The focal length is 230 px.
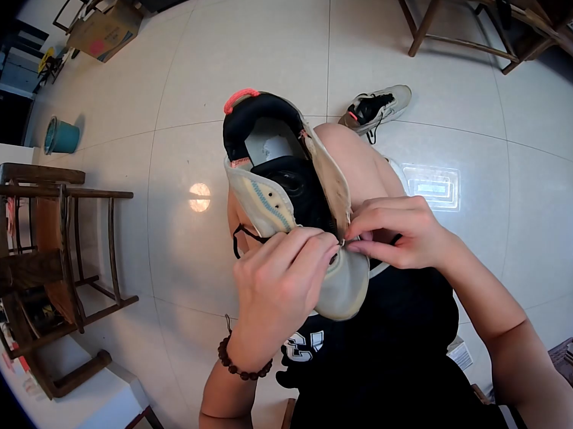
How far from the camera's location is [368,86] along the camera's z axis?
73.3cm

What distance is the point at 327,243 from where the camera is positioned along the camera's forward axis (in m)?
0.219

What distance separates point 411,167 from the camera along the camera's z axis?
713 millimetres

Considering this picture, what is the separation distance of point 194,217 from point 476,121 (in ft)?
3.969

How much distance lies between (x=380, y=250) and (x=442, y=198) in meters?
0.657

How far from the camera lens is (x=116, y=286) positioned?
2.790ft

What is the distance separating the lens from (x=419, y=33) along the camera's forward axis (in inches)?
21.09

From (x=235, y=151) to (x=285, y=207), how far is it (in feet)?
0.251

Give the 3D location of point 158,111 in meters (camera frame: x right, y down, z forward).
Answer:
(-0.631, -0.479, 0.919)

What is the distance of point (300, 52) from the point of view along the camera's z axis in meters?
0.776

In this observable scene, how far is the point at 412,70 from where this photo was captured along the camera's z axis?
2.248ft

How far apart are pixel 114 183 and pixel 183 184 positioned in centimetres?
49.3

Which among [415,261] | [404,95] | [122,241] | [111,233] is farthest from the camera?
[122,241]

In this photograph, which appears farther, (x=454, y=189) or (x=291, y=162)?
(x=454, y=189)

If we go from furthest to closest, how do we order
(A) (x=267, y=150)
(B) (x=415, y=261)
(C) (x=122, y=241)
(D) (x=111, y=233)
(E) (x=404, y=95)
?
1. (C) (x=122, y=241)
2. (D) (x=111, y=233)
3. (E) (x=404, y=95)
4. (A) (x=267, y=150)
5. (B) (x=415, y=261)

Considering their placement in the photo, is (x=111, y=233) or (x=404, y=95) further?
(x=111, y=233)

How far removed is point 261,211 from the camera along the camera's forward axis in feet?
0.783

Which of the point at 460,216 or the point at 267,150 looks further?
the point at 460,216

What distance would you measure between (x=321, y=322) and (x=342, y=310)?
99mm

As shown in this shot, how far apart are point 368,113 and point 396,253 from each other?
0.599 meters

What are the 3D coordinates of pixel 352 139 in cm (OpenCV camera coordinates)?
(9.5, -11.1, 32.0)

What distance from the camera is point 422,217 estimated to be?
0.197 m

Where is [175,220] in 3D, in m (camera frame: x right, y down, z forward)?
(-0.476, 0.029, 0.920)
